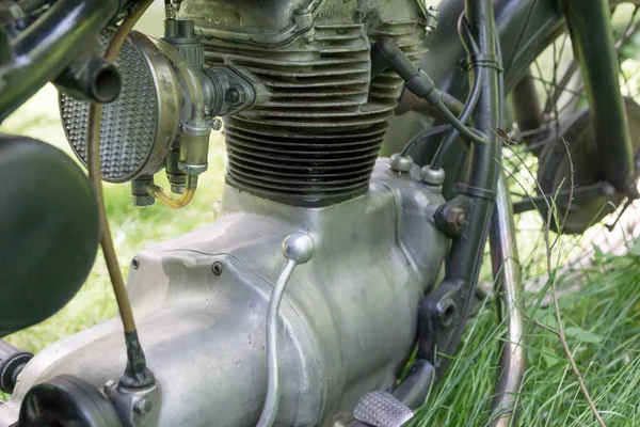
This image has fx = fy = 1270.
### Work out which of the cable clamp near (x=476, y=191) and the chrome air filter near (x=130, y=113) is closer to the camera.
the chrome air filter

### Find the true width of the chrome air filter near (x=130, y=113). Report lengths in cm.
12cm

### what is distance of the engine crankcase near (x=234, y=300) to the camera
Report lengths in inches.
44in

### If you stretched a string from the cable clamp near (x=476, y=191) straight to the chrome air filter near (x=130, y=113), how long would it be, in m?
0.41m

